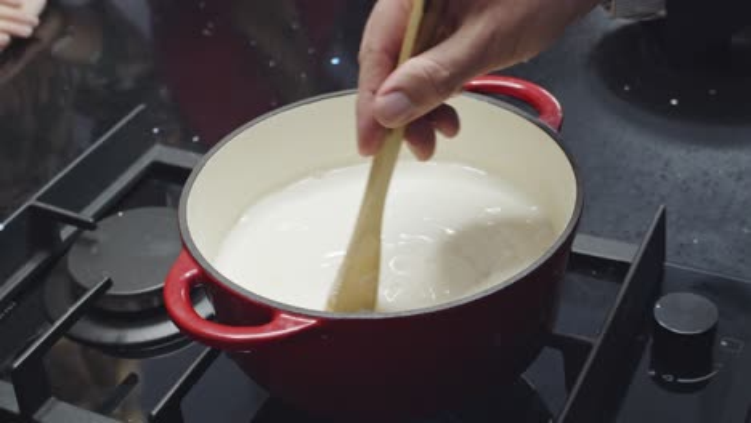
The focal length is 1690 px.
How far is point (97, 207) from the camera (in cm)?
108.8
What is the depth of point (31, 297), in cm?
102.8
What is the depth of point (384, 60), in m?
0.949
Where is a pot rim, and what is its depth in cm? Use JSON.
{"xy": [371, 314], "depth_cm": 81.6}
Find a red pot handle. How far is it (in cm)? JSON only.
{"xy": [215, 330], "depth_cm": 82.6}
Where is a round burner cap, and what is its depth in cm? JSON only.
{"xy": [127, 257], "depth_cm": 102.3}
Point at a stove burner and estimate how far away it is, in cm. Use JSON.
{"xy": [132, 284], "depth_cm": 99.8}
